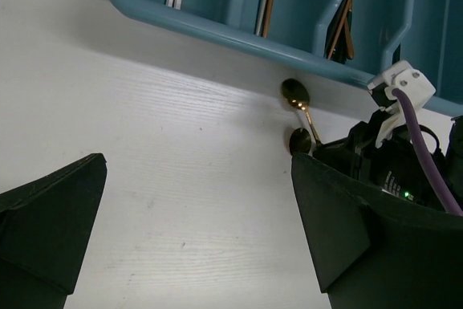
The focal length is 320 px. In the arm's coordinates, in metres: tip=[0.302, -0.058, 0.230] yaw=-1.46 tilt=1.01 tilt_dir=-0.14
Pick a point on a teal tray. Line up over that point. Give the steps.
Teal tray: pixel (408, 1)
Spot straight below the gripper: (131, 153)
Gap right in the image: about 0.349 m
Gap up in the image: about 0.201 m
Image right, in the arm's axes = (cos(yaw), sin(yaw)) = (cos(-1.46), sin(-1.46)) = (0.111, -0.994)
Image up, in the arm's axes = (-sin(yaw), cos(yaw)) = (0.994, 0.111)
Move = gap right * image right + gap up * image up = 0.349 * (0.111, -0.994) + 0.201 * (0.994, 0.111) = (0.239, -0.325) m
New position = tip + move = (0.302, -0.058) + (0.239, -0.325) = (0.541, -0.383) m
Length of the move = sqrt(0.239^2 + (-0.325)^2) = 0.403 m
Lined up before moving (within 0.02 m)? 0.403 >= 0.02, so no
